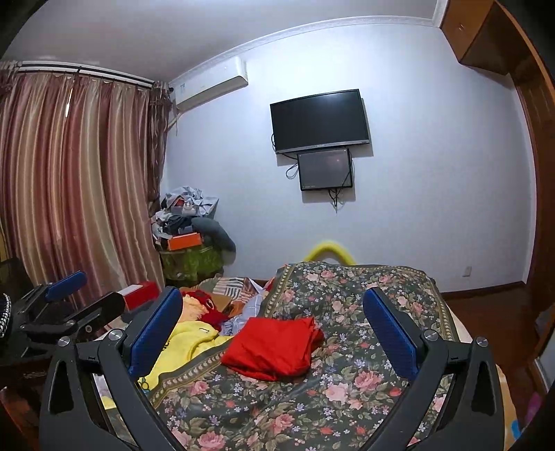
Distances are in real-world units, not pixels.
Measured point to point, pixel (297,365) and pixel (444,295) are 1.61 metres apart.
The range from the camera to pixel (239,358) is 0.46 metres.
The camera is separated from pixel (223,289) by 1.21 metres.
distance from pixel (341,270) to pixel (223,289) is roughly 0.70 metres
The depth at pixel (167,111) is 1.92 metres.
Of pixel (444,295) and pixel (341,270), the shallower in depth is pixel (341,270).
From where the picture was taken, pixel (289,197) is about 1.66 metres away.
